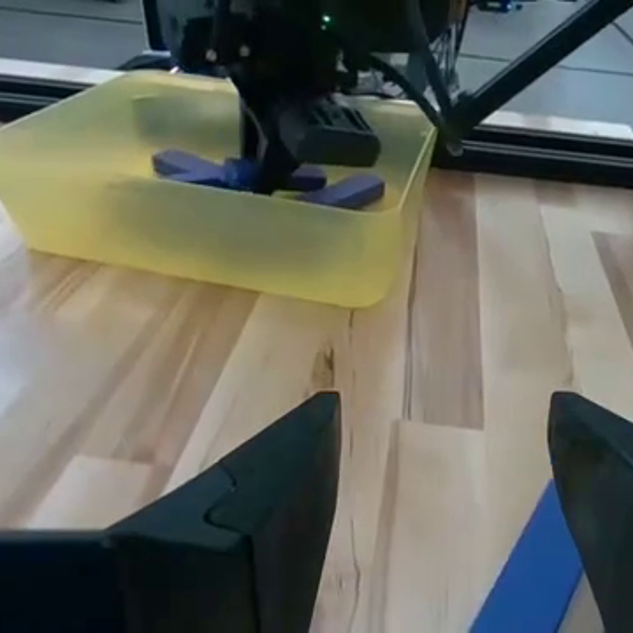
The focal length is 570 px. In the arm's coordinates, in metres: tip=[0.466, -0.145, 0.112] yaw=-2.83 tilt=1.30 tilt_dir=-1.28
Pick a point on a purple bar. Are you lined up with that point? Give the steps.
Purple bar: pixel (350, 192)
Going straight down, the gripper lands: below the picture
Offset right in the picture: about -0.041 m
Offset up in the picture: about 0.333 m
Picture right, in the arm's axes = (cos(yaw), sin(yaw)) = (cos(-2.83), sin(-2.83)) = (-0.952, -0.307)
Picture up, in the arm's axes = (-sin(yaw), cos(yaw)) = (0.307, -0.952)
Move = offset right * picture right + offset up * picture up = -0.041 * (-0.952, -0.307) + 0.333 * (0.307, -0.952) = (0.141, -0.304) m
New position = tip + move = (0.466, -0.145) + (0.141, -0.304) = (0.607, -0.449) m
Distance to move = sqrt(0.141^2 + (-0.304)^2) = 0.335 m
Lined up (within 0.02 m)? 0.335 >= 0.02, so no
